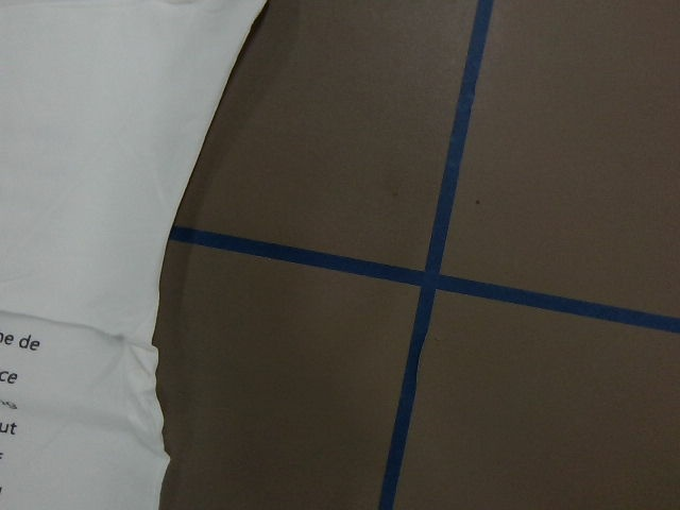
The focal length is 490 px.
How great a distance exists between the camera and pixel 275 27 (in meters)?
0.32

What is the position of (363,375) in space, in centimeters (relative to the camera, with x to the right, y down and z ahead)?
(1.5, 8.1, 32.7)

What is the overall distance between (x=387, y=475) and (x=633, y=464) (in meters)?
0.17

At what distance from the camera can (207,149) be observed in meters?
0.32

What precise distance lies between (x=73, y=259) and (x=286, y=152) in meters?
0.15

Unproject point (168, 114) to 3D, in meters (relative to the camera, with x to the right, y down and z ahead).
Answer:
(-0.111, -0.089, 0.315)

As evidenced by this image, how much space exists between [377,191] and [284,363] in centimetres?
13.0

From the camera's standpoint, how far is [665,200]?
0.33m

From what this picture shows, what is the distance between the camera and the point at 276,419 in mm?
327

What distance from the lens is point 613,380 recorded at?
329 millimetres

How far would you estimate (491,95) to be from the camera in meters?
0.32

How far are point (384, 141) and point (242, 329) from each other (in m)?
0.15

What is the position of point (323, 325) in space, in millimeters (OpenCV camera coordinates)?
(-12, 48, 326)

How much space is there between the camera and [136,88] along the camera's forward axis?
31.6cm

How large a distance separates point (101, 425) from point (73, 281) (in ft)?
0.32

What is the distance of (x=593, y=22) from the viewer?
1.059 ft

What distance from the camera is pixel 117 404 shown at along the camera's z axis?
318 mm

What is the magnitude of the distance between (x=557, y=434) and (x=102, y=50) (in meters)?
0.39
